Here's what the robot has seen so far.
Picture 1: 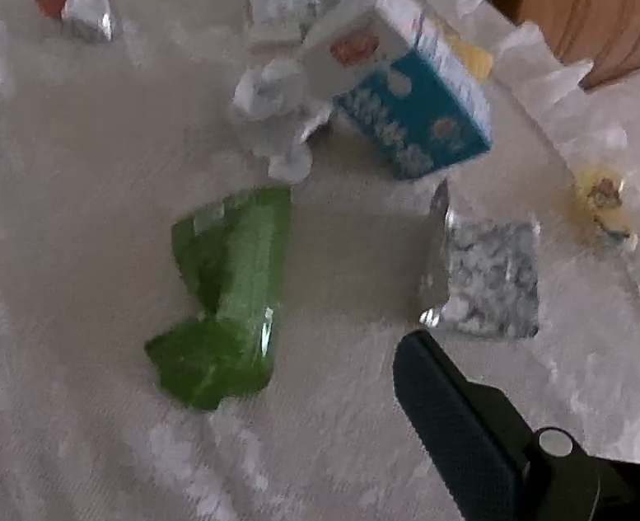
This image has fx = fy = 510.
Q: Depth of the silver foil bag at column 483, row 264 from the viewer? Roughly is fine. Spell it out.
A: thirty centimetres
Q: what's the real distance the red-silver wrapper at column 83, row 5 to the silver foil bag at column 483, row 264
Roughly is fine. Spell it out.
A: thirty-two centimetres
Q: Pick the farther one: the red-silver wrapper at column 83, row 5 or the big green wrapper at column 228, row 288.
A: the red-silver wrapper
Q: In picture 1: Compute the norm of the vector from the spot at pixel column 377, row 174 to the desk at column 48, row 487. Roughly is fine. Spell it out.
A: twenty-five centimetres
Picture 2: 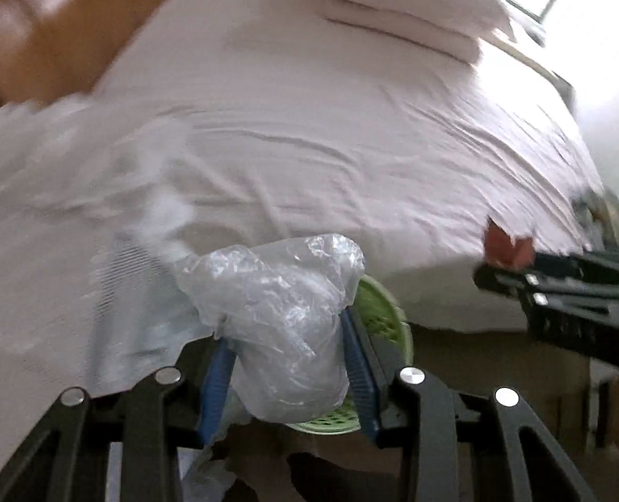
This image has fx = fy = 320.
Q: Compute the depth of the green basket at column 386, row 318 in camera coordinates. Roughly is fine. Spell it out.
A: fifty-five centimetres
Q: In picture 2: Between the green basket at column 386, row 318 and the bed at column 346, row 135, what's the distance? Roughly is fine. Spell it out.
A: forty centimetres
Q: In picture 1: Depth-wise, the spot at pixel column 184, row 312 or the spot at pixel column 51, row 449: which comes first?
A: the spot at pixel column 51, row 449
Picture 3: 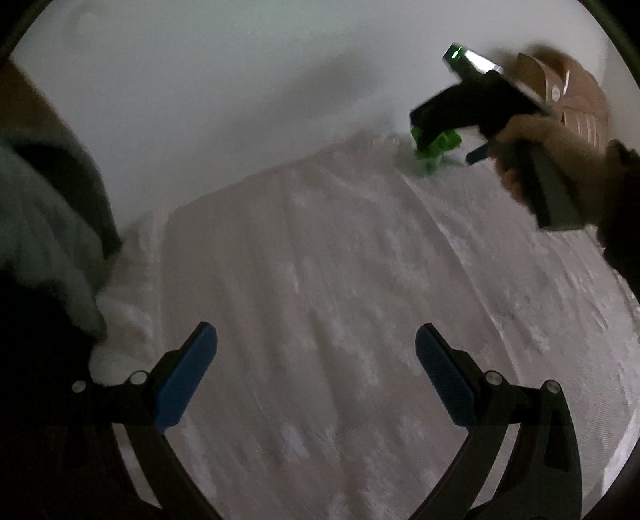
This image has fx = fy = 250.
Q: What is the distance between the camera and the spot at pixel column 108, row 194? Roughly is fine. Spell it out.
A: twenty-two centimetres
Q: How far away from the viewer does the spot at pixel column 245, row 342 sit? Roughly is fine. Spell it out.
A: nineteen centimetres
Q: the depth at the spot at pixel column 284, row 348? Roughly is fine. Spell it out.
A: eighteen centimetres
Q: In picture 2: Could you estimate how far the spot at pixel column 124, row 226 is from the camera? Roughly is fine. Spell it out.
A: twenty centimetres
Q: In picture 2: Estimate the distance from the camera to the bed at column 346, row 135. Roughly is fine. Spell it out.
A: sixty-nine centimetres
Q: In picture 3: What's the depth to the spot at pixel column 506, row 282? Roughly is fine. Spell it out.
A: nineteen centimetres
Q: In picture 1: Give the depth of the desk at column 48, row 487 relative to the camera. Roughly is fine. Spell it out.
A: twenty centimetres
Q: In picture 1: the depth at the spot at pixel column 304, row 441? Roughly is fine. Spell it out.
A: twenty-four centimetres
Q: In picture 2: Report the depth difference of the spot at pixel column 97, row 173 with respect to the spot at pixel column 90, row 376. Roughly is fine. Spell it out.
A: three centimetres
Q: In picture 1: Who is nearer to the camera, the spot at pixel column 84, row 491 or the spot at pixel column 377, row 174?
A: the spot at pixel column 84, row 491
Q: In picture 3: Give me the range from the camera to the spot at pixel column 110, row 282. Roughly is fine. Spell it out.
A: twenty-three centimetres
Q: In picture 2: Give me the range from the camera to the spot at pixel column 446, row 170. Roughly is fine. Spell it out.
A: seventy-two centimetres
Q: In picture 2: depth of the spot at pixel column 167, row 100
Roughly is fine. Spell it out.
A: sixty-three centimetres
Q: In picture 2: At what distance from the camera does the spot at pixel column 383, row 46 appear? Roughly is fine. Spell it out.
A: ninety centimetres
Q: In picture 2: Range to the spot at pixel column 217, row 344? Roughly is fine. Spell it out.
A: ten centimetres
